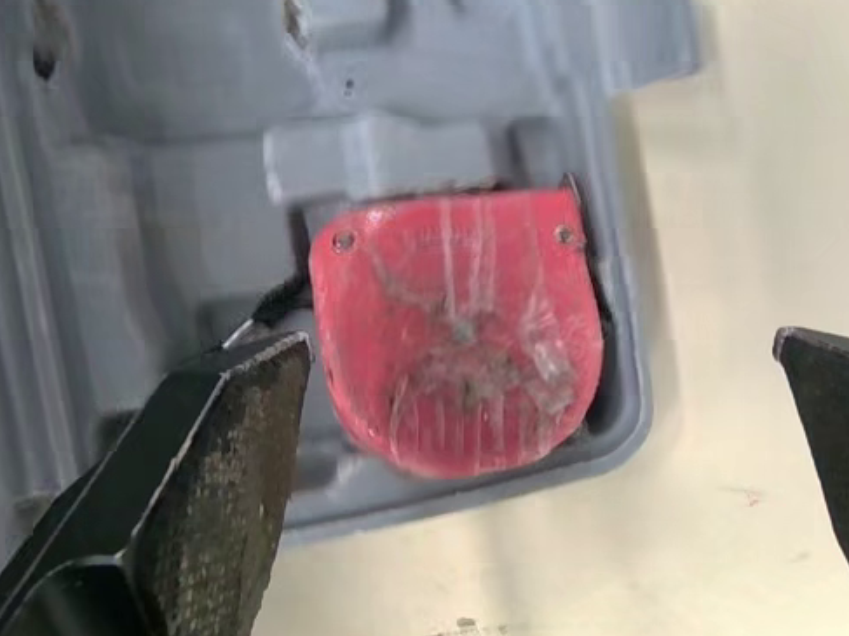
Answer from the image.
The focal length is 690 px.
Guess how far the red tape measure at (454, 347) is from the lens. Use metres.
About 0.139 m.
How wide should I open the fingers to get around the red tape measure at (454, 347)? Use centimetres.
About 5.9 cm.
